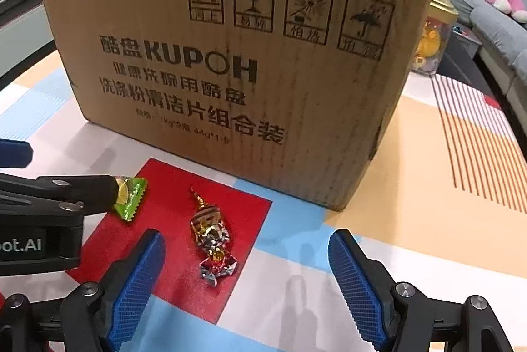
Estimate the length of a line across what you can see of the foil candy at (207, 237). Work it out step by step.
Real size ≈ 1.9 cm
Endpoints: (195, 240), (229, 233)
Apparent size = sqrt((229 - 195)^2 + (240 - 233)^2) = 35 px
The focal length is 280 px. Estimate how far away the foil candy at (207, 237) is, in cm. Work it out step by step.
Depth = focal length * real size / apparent size = 280 * 1.9 / 35 = 15.2 cm
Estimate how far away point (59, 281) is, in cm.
13.1
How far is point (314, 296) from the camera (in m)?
0.136
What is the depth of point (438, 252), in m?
0.149
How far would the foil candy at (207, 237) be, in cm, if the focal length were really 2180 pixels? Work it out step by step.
Depth = focal length * real size / apparent size = 2180 * 1.9 / 35 = 118.3 cm
